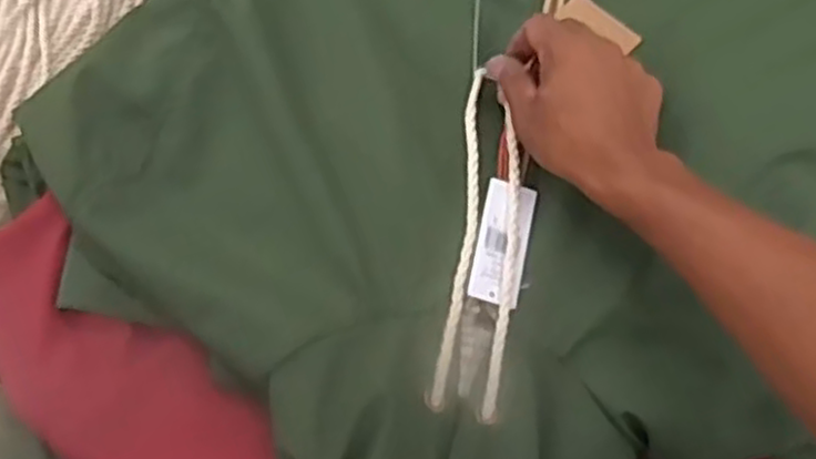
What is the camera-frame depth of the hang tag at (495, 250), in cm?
50.9
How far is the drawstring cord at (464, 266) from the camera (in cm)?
51.8
